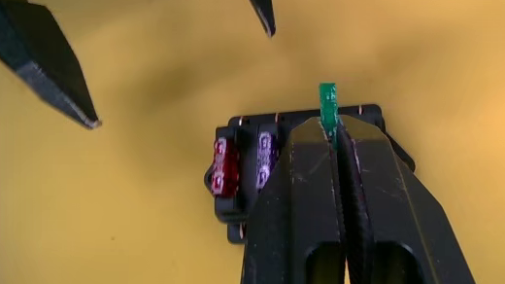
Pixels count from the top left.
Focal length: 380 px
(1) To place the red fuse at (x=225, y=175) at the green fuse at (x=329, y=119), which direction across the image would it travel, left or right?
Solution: right
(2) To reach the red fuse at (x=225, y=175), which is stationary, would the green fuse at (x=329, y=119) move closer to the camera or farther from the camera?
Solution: farther
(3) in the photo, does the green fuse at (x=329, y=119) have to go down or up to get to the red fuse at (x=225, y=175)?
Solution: down
